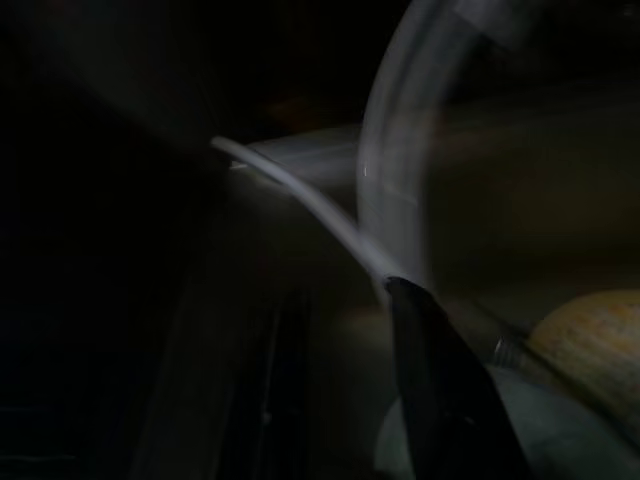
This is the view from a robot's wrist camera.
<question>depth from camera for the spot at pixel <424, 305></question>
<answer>Approx. 8.8 cm</answer>
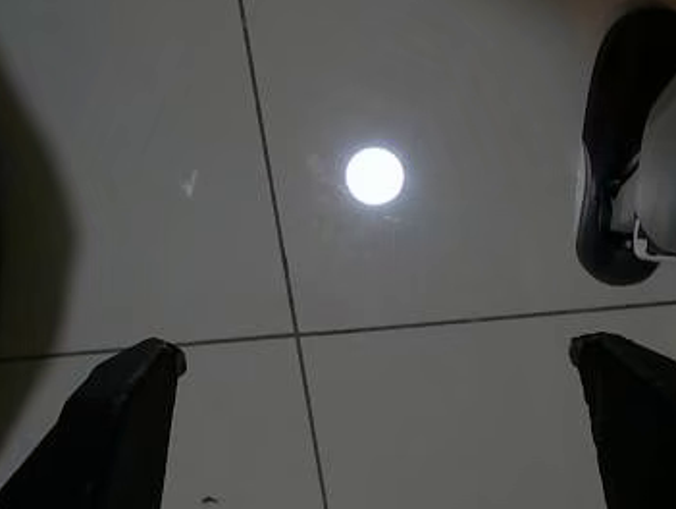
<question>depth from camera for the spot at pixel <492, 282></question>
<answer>Approx. 60.6 cm</answer>
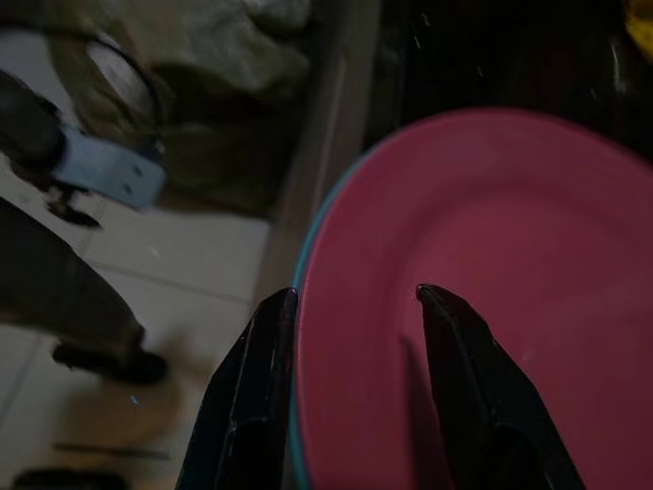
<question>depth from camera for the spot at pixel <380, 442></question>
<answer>Approx. 10.5 cm</answer>
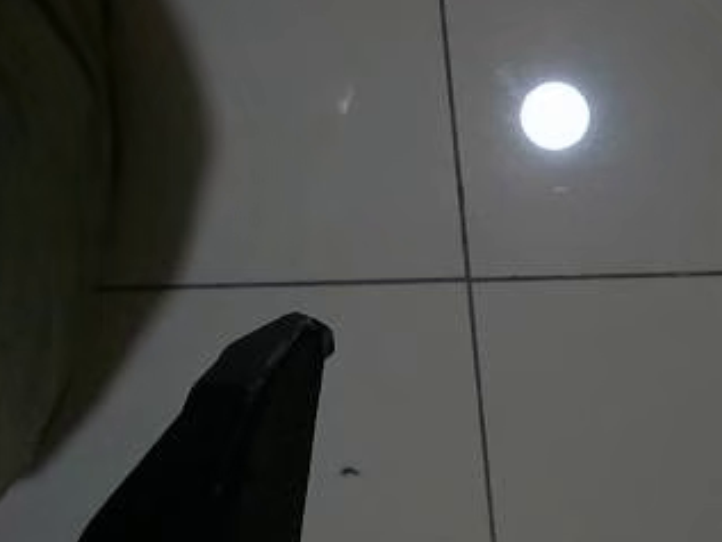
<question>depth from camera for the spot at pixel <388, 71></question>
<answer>Approx. 58.8 cm</answer>
